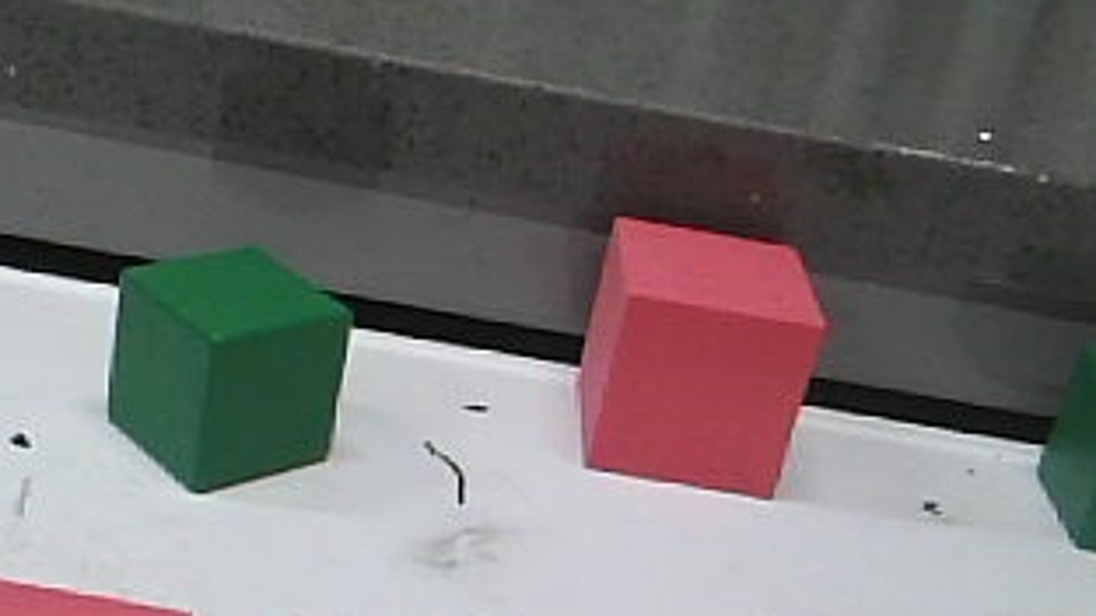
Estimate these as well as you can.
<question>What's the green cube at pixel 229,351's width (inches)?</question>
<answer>2.5 inches</answer>
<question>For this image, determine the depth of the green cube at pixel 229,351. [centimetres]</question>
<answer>45.6 centimetres</answer>
